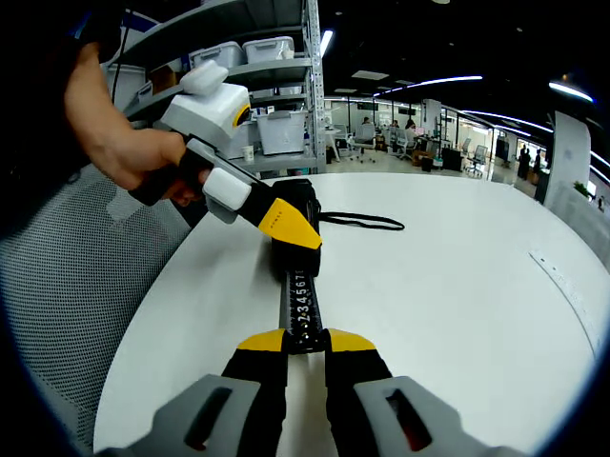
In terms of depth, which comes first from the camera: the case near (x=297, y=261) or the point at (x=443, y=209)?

The case near (x=297, y=261) is closer to the camera.

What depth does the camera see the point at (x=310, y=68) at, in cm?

The depth is 74 cm.

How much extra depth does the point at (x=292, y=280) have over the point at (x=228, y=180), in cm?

The point at (x=292, y=280) sits 2 cm further back.

